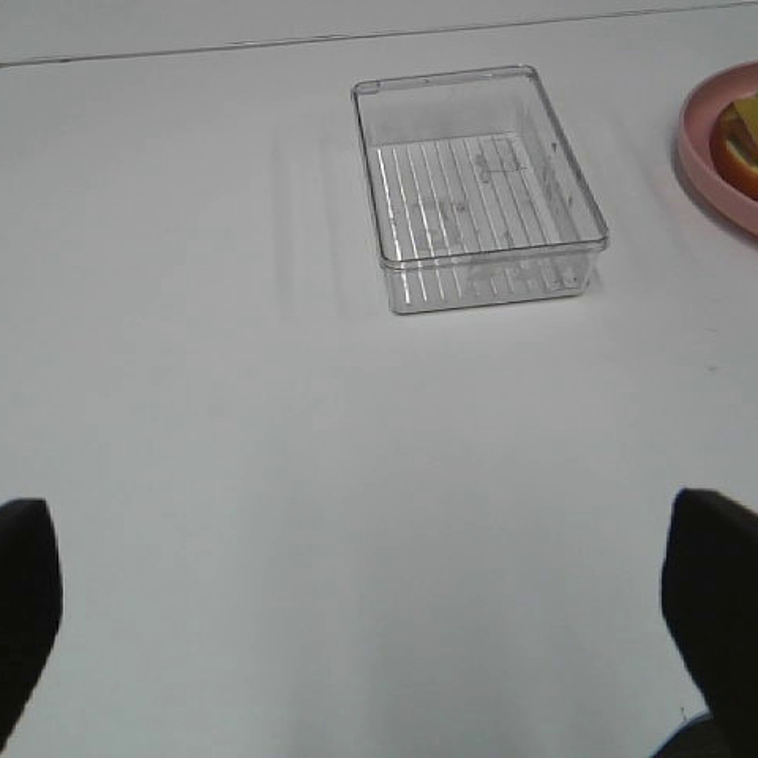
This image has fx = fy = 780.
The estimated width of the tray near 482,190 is 14.3 cm.
